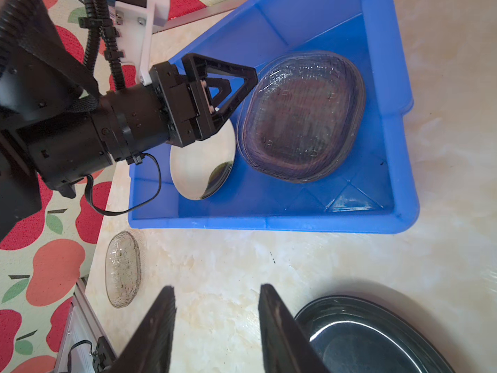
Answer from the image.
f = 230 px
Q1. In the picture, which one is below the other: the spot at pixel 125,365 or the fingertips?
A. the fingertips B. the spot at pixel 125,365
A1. B

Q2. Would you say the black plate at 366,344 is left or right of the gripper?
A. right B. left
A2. A

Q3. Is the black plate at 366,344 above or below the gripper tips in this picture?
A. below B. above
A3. A

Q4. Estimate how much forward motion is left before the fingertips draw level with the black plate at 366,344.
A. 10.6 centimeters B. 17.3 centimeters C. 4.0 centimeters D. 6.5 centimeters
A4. D

